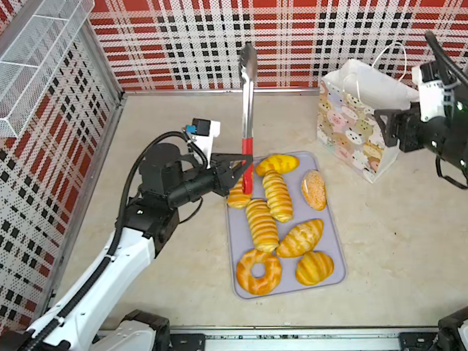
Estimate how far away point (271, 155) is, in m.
1.045
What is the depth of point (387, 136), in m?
0.612
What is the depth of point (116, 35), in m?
1.097
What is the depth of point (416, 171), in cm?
103.5
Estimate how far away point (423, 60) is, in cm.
119.0
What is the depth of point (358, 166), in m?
1.005
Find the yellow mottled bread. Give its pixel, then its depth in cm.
(279, 162), 100.8 cm
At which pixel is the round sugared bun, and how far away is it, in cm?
(313, 187), 94.1 cm
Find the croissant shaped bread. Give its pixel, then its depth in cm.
(304, 237), 86.1 cm
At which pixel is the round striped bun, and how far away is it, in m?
(312, 269), 0.818 m
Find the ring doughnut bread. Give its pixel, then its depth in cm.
(271, 277), 82.4 cm
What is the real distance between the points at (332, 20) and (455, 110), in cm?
65.7
